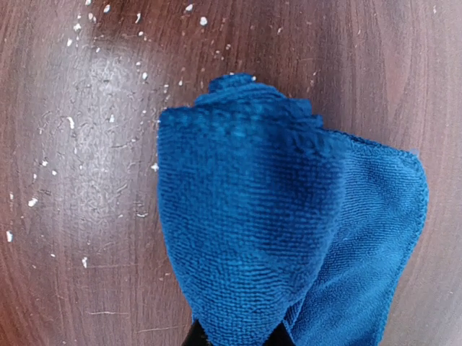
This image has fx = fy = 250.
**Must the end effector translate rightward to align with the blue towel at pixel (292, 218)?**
Yes.

